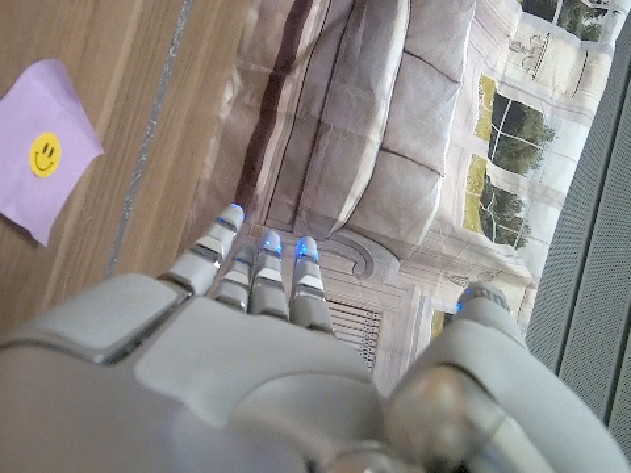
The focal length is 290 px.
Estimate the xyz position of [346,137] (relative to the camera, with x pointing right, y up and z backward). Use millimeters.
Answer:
(55, 168, -547)

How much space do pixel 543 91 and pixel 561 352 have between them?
1.03 m

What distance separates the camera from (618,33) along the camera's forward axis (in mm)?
740

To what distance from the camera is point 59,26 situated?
0.15m

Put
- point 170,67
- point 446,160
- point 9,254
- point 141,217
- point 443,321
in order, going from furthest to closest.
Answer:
point 443,321
point 446,160
point 141,217
point 170,67
point 9,254

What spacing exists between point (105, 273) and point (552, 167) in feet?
2.96

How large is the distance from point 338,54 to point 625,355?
1371 millimetres

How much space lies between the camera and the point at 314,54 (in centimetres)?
56.5

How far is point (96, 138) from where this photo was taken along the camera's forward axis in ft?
0.66

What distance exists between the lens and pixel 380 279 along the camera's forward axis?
2.098ft

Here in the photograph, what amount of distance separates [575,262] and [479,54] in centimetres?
108.2

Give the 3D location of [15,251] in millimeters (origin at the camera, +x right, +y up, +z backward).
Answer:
(-177, -8, -164)

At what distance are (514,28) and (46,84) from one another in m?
0.90

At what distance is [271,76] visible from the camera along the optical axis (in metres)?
0.56

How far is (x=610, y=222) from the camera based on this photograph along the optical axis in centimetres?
123.1

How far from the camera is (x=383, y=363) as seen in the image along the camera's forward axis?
62.4cm

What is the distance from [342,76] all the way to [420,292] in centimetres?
44.3

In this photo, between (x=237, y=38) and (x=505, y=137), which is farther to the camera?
(x=505, y=137)

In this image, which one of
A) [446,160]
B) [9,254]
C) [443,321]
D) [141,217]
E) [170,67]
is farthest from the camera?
[443,321]

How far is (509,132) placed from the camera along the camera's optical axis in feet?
2.37

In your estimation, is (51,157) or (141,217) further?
(141,217)

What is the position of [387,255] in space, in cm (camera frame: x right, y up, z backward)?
(14.8, -3.8, -61.7)

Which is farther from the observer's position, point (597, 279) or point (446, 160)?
point (597, 279)
